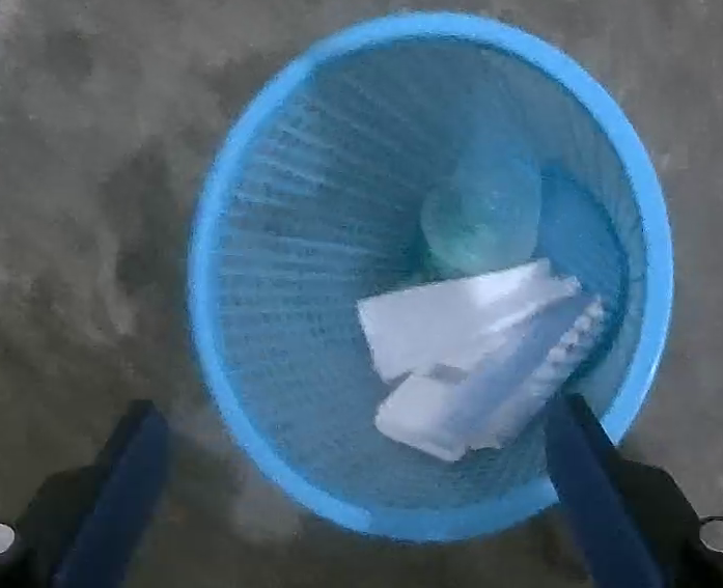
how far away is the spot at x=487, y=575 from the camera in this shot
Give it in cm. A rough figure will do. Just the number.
55
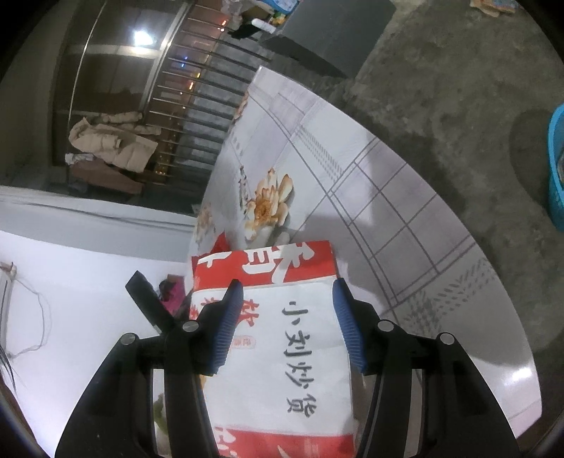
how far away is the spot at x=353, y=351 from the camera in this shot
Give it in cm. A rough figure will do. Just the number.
8
